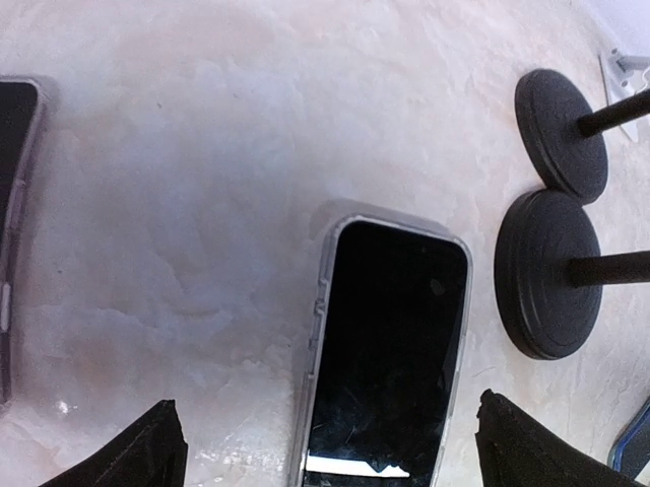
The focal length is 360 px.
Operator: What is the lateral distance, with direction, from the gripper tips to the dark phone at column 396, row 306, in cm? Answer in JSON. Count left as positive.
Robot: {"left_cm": -3.0}
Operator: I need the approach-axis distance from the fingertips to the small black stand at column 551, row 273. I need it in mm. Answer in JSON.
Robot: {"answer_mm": 95}
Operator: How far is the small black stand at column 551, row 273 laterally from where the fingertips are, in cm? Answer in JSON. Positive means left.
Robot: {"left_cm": -13.4}
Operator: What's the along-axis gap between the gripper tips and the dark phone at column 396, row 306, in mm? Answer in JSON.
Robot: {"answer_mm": 63}
